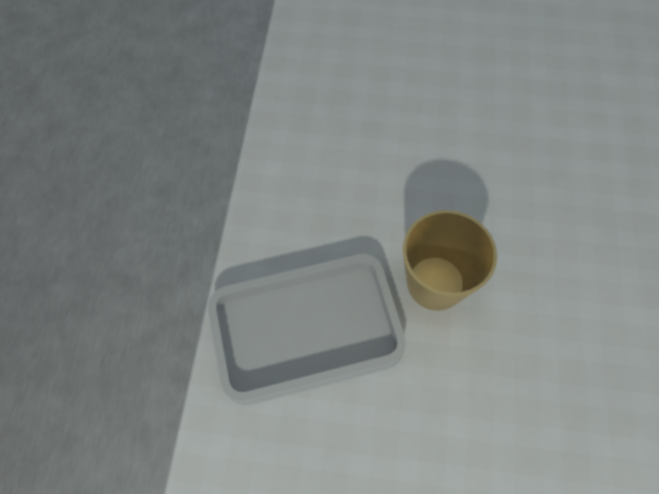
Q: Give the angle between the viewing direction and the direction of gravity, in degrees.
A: 24 degrees.
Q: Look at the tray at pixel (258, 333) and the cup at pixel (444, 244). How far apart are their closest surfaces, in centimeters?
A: 2 cm.
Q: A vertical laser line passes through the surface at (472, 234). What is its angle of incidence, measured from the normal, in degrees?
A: 80 degrees.
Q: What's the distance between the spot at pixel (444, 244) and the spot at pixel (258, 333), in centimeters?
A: 20 cm.
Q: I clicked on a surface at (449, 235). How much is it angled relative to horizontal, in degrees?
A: 81 degrees.
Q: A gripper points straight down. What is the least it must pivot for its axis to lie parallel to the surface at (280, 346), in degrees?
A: 90 degrees.
